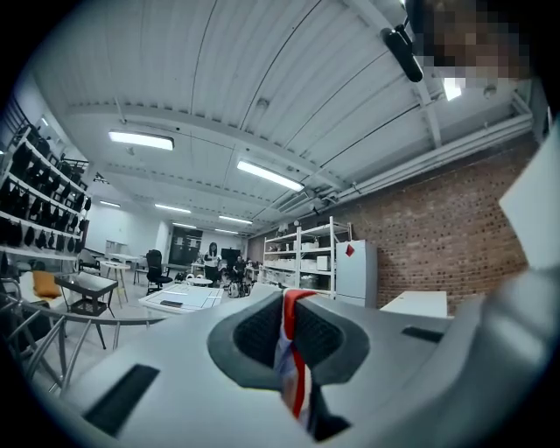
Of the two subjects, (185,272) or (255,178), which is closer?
(255,178)

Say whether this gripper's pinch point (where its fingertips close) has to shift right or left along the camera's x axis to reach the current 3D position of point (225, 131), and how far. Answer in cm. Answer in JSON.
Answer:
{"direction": "left", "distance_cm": 78.9}

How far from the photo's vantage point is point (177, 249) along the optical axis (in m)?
4.210

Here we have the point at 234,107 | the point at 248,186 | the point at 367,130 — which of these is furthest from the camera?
the point at 248,186

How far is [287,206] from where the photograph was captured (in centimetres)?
365.2

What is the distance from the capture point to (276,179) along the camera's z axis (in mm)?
2204

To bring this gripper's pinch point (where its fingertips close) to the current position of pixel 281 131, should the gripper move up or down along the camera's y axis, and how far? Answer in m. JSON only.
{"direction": "up", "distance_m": 1.406}

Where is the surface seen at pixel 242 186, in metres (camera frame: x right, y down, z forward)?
(-1.016, -0.984, 3.225)

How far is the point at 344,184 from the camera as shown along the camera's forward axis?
8.980 ft

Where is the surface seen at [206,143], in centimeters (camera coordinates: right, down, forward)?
(-126.9, -136.8, 183.0)

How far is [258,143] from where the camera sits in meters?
1.739

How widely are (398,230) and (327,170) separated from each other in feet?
5.636

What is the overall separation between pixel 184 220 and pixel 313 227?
182.88 inches

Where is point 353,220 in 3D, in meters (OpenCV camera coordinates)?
(1.538, -0.091, 2.638)

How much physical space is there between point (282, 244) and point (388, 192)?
3.362 m

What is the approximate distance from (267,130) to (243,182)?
156.9 cm

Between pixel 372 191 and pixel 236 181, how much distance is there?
2982mm

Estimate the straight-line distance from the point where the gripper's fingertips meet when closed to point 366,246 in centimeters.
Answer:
210.4

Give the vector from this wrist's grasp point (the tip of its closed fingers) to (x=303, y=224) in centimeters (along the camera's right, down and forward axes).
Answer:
(64.4, -7.6, 400.3)

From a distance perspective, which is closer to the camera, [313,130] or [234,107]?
[234,107]

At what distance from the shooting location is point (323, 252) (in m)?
2.774

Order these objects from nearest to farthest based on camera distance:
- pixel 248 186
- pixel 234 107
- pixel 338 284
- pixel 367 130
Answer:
pixel 234 107
pixel 367 130
pixel 338 284
pixel 248 186

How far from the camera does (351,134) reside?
5.145ft

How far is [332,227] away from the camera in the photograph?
2308 millimetres

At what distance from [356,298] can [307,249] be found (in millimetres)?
1385

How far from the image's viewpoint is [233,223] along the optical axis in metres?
4.920

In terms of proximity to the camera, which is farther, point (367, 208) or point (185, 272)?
point (185, 272)
